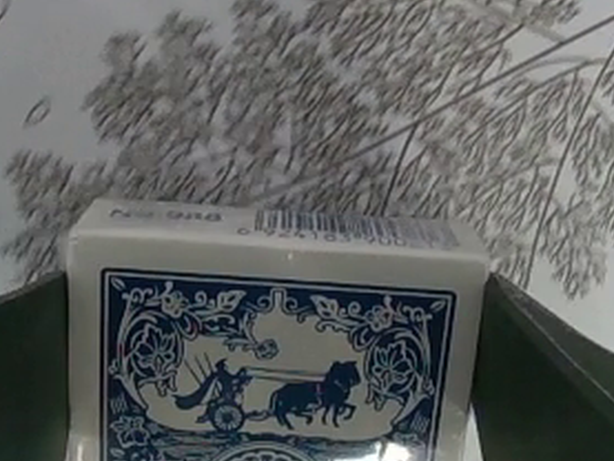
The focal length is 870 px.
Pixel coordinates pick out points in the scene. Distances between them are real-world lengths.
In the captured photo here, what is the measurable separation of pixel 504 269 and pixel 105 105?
7.8 cm

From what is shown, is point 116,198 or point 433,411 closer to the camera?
point 433,411

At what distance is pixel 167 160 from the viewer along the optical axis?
0.15 meters

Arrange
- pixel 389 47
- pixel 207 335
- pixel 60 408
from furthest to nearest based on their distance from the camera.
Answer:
pixel 389 47, pixel 207 335, pixel 60 408

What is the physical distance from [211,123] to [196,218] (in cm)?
2.4

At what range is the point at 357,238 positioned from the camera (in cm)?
12.7

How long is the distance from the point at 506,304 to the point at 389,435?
2.7 cm

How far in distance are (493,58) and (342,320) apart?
5.8 cm

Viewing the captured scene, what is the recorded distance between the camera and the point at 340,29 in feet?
0.49

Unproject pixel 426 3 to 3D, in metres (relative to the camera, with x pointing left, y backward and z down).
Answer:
(-0.021, -0.148, -0.039)

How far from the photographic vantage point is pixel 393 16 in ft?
0.49

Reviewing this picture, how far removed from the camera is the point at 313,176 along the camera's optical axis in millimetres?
155

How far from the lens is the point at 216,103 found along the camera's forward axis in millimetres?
151

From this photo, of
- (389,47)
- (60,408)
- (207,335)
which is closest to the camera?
(60,408)

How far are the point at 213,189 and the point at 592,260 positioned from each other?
7.1 centimetres

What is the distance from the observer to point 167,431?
0.13 m

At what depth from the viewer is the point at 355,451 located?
13.2 cm

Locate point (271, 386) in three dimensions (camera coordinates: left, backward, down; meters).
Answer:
(0.005, -0.128, 0.023)

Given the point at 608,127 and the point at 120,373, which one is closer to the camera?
the point at 120,373

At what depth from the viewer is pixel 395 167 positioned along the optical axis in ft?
0.51

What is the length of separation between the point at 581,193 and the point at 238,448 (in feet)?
0.25

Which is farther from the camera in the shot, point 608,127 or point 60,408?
point 608,127

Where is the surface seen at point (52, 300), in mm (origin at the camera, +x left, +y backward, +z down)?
(37, -124, 10)
